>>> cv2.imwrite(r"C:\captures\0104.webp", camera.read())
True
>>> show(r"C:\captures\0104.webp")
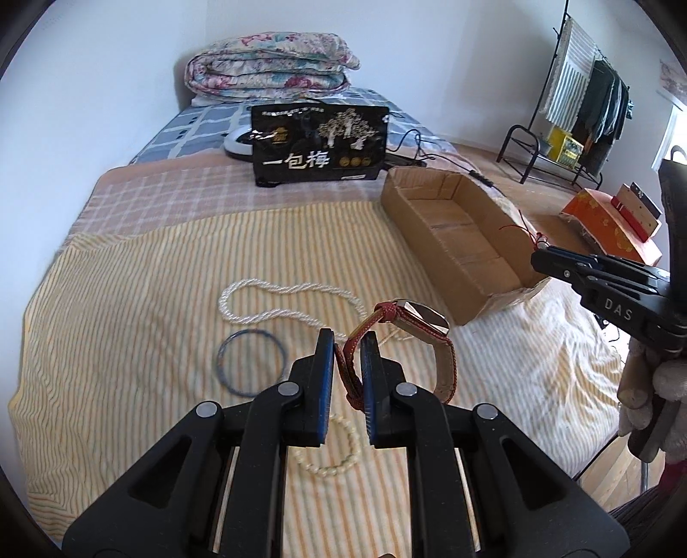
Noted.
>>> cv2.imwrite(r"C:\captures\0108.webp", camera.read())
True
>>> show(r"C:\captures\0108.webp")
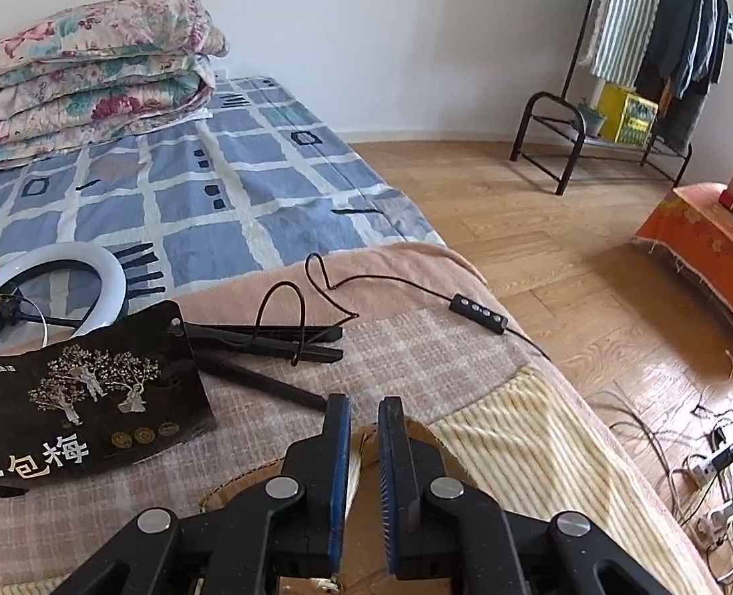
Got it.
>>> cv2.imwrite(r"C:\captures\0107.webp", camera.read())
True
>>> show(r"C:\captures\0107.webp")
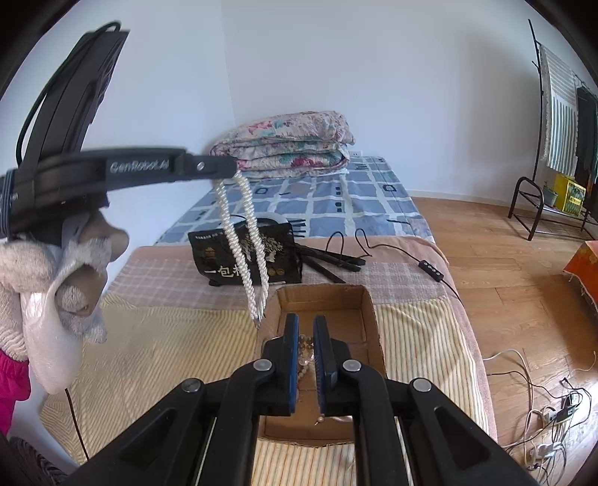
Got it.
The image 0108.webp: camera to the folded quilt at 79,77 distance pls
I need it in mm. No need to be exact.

623 millimeters

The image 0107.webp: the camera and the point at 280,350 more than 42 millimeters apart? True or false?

True

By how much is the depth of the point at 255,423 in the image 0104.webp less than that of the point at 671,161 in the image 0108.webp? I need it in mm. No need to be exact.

2143 millimeters

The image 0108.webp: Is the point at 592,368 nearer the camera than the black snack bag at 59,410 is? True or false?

False

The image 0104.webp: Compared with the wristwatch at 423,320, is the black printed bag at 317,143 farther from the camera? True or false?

True

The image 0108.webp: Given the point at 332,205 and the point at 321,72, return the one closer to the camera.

The point at 332,205

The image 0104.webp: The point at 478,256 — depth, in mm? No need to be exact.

370 millimeters

